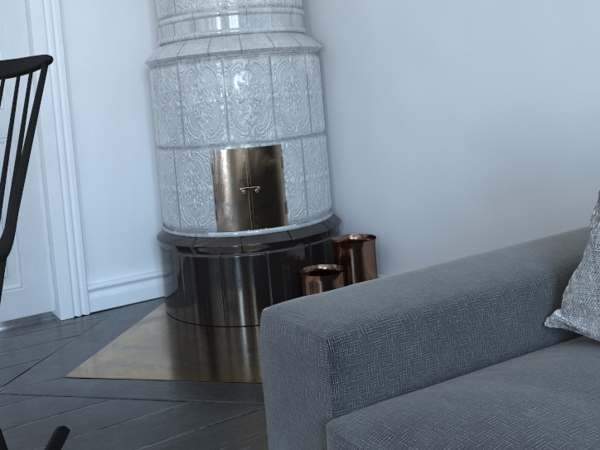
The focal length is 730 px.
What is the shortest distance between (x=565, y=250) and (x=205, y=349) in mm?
1405

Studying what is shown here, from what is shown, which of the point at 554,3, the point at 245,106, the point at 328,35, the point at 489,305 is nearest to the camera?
the point at 489,305

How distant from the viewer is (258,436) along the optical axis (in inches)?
75.6

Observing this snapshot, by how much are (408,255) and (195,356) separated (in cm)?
86

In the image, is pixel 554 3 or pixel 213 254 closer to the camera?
pixel 554 3

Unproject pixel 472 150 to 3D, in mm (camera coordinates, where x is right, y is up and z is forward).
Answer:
(559, 244, 2397)

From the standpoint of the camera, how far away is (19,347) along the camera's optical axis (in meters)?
2.72

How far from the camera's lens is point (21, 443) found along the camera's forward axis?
6.42ft

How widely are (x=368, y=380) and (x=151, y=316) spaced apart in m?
1.95

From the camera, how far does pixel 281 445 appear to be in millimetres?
1312

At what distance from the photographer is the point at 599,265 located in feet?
4.07

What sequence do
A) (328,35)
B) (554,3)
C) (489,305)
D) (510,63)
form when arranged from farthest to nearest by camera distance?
1. (328,35)
2. (510,63)
3. (554,3)
4. (489,305)

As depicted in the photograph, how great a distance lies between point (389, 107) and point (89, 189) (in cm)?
131

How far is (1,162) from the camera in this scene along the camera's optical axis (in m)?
2.91

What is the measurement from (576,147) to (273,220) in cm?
113

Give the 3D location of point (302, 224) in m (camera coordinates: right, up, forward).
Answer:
(0.01, 0.01, 2.82)

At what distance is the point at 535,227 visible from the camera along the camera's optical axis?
88.4 inches

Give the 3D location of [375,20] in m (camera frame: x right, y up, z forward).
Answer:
(0.29, 0.76, 2.68)

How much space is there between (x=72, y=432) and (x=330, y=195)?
1436 millimetres

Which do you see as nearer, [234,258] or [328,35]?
[234,258]

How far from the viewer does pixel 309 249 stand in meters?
2.83

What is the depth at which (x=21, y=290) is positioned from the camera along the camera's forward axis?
3.01 meters

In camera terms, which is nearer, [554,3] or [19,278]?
[554,3]
